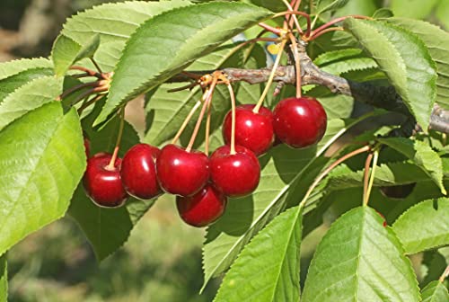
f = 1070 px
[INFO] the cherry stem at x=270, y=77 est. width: 0.002m
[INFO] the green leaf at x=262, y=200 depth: 0.524m
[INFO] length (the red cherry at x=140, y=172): 0.023m
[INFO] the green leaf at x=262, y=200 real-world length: 0.113m
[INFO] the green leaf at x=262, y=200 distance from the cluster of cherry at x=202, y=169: 0.081m
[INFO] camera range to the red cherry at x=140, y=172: 0.452m
